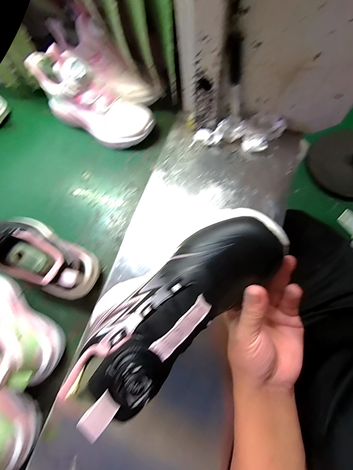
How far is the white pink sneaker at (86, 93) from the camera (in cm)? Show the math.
Edge pixels: (27, 56), (142, 141)
Physical size across the line of sight ≈ 27.8 cm
Size in the image = √((142 − 27)² + (141 − 56)²) = 143 px
Focal length ≈ 220 px
Depth = focal length × physical size / size in the image = 220 × 27.8 / 143 = 42.8 cm
